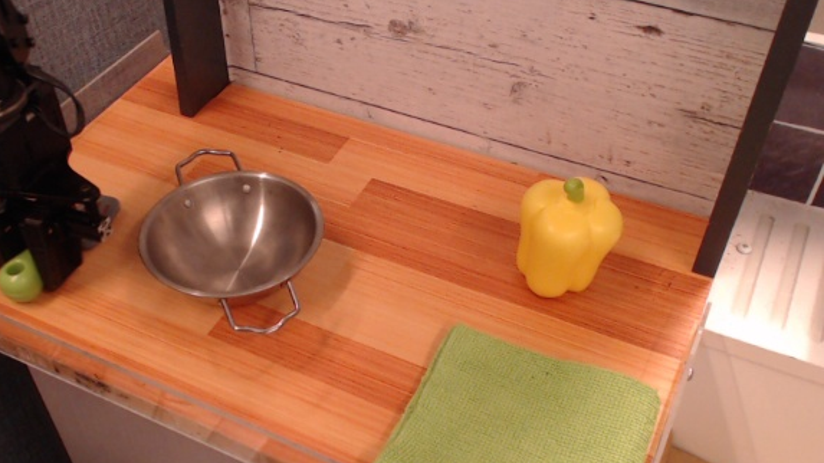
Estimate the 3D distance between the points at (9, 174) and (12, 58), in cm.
5.8
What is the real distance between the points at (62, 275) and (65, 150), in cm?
6.6
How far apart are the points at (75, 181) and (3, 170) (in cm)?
3.4
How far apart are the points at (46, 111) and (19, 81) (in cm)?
2.1
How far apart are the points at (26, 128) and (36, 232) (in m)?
0.05
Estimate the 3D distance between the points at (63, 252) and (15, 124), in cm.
8.0
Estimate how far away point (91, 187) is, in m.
0.44
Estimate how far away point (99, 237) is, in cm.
44.6
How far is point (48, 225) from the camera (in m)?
0.44
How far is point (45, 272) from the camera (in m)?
0.47
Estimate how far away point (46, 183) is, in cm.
43.9
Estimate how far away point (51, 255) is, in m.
0.45
